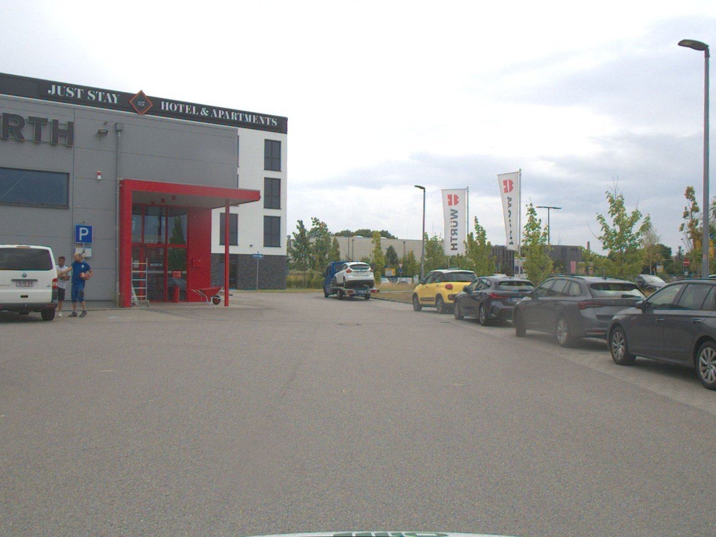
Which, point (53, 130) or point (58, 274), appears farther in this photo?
point (53, 130)

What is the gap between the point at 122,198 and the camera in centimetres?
2587

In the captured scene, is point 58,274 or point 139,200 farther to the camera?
point 139,200

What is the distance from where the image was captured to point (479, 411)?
7986mm

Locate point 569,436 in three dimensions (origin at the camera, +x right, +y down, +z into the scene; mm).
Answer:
(2010, 1517, 6889)

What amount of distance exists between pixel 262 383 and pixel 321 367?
70.4 inches

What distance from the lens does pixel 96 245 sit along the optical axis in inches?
1003

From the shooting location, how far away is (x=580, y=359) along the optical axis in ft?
43.3

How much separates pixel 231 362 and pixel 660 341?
685 centimetres

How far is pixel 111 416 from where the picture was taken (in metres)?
7.43

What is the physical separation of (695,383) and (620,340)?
7.95 feet

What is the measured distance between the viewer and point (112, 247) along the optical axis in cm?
2581

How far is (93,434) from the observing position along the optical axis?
657cm

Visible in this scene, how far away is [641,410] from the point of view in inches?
323

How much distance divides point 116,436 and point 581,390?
5.88 meters

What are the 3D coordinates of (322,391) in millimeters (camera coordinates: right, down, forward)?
(-449, 1479, 9114)

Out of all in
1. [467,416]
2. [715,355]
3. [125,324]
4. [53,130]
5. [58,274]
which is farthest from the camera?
[53,130]

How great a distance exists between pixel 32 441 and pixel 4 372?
15.4 feet

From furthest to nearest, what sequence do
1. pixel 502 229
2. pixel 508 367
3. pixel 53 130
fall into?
pixel 502 229, pixel 53 130, pixel 508 367

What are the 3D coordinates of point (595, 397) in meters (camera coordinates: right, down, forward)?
(2.95, 1.52, 9.01)

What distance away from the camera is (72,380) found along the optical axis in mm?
9662

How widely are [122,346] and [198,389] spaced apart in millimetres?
5613

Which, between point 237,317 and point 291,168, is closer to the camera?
point 237,317
